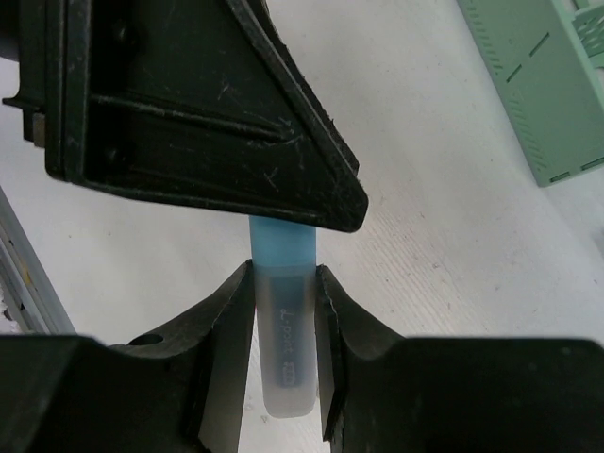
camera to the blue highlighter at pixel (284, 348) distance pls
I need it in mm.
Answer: 153 mm
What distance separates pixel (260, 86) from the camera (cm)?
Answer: 10.0 cm
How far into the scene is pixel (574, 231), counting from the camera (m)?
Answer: 0.271 m
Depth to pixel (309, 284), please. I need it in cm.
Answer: 14.8 cm
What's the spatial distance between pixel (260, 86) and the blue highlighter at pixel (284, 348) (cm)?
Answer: 10.3 cm
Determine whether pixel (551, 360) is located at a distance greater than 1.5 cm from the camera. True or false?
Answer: true
